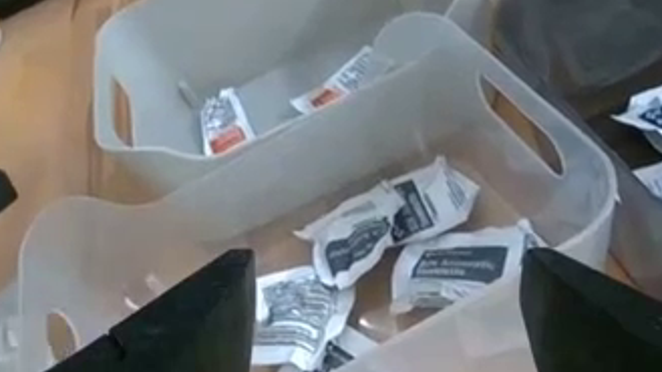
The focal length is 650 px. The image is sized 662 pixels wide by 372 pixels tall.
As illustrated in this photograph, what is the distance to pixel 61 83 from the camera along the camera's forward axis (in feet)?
1.73

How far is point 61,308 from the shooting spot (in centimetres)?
26.0

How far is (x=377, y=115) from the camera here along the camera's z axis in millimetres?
295

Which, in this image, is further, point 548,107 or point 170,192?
point 170,192

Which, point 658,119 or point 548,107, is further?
point 658,119

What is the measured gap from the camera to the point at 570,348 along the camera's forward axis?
89 mm

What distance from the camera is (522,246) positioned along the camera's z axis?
260mm

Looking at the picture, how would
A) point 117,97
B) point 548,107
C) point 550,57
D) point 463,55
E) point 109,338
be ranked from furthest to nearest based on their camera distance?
point 117,97, point 550,57, point 463,55, point 548,107, point 109,338

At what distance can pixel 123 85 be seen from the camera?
362mm

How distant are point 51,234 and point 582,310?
232 millimetres

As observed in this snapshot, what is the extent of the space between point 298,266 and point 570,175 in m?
0.13

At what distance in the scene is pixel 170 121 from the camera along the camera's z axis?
0.40 metres

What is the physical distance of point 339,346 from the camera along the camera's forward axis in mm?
259

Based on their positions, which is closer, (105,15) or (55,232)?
(55,232)

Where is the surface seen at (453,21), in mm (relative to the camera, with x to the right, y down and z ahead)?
(52, -69, 272)

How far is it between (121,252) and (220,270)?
0.711 feet

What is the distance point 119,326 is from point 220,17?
1.105ft

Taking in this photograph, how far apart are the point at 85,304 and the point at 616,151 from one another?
0.24m

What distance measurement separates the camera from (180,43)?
391mm

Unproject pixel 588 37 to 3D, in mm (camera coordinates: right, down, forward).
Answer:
(114, -66, 284)

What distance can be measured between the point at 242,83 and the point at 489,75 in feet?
0.71

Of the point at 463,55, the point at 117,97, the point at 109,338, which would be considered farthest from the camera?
the point at 117,97

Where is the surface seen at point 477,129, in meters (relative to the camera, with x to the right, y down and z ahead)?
(0.064, -0.025, 0.284)
